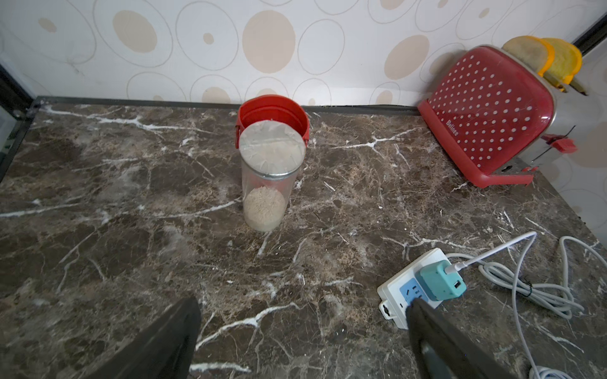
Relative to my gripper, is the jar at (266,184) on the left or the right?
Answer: left
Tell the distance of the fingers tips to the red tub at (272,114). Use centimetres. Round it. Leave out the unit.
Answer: 29
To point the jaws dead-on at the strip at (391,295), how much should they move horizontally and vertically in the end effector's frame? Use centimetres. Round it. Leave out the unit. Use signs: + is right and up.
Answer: (13, -17)
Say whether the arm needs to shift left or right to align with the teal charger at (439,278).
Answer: right
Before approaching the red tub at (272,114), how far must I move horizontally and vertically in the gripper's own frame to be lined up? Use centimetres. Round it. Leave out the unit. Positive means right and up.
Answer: (-4, 4)
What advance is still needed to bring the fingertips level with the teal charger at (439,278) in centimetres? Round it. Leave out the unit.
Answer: 14
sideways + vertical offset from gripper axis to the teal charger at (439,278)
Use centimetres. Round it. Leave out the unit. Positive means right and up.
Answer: (18, -14)
